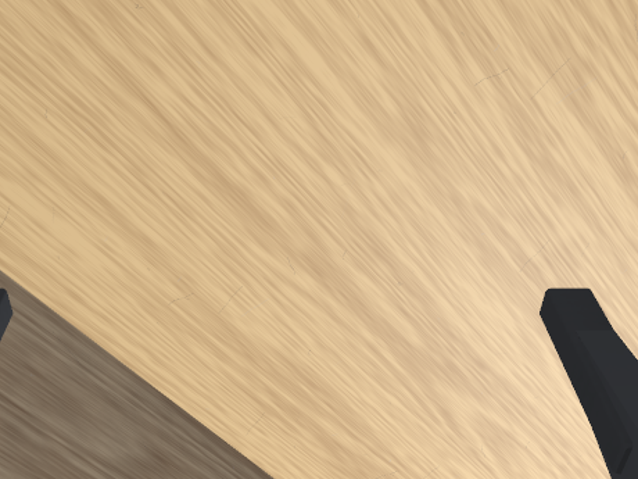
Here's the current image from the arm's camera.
Measured from the fingertips, the spot at pixel (518, 342) is 207 mm away.
The spot at pixel (7, 68) lies ahead of the gripper tips, along the gripper axis, by 122 mm.
For alignment with the spot at pixel (7, 68), the direction of travel is left.
